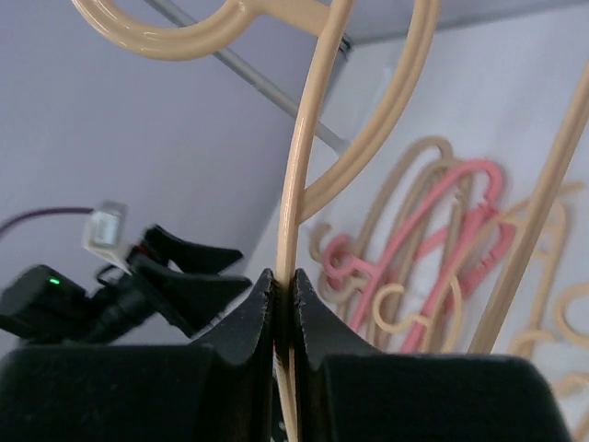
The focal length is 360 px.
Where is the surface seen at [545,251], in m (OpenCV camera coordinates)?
(0.293, 0.032, 0.416)

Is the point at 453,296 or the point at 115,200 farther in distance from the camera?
the point at 115,200

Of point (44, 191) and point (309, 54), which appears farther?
point (309, 54)

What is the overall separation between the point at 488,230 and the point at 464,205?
53mm

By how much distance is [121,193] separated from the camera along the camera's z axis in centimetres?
72.9

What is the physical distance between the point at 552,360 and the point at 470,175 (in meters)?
0.26

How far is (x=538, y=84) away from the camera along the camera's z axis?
0.49m

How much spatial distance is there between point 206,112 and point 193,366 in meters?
0.81

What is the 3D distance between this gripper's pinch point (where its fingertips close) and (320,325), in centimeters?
6.4

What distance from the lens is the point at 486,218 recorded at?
469mm

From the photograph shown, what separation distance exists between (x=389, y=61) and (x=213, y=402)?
814 mm

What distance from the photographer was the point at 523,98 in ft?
1.65

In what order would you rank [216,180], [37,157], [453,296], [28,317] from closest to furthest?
[28,317] → [453,296] → [37,157] → [216,180]

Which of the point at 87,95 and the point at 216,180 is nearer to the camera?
the point at 87,95

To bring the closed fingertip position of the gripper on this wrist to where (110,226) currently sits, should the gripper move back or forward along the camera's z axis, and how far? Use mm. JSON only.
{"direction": "forward", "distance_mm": 218}

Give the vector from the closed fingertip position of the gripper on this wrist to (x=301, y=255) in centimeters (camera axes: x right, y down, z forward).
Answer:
(1.8, 4.2, 56.9)

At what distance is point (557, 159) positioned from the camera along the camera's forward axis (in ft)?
1.41

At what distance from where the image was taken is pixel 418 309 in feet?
1.66

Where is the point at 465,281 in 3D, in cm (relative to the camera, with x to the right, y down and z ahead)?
(22.1, 7.4, 46.4)

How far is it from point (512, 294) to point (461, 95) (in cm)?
33.5

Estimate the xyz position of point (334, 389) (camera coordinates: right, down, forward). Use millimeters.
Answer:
(4, 15, 33)

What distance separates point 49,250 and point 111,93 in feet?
1.06

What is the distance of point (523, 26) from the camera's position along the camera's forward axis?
21.53 inches

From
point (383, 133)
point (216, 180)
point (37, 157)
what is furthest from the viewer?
point (216, 180)

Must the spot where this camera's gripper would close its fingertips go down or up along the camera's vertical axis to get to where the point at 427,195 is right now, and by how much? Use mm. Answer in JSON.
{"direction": "up", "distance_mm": 63}

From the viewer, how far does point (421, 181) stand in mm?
561

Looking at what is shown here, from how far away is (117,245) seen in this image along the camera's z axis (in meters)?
0.37
